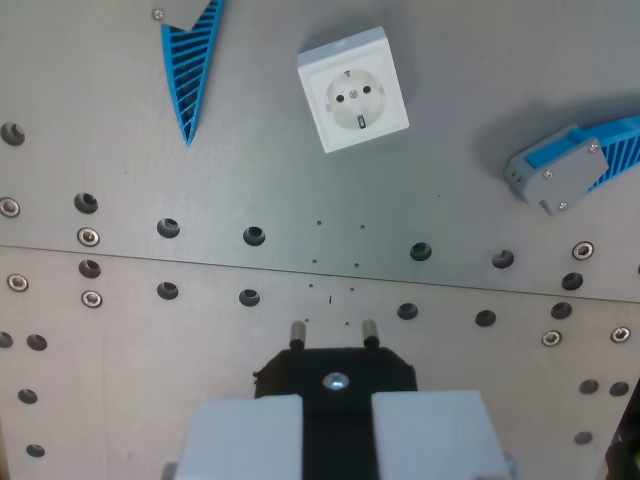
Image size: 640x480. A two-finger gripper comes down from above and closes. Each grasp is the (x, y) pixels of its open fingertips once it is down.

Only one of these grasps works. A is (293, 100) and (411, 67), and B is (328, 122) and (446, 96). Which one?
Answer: A

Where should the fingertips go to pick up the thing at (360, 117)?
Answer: [[297, 105], [409, 68]]

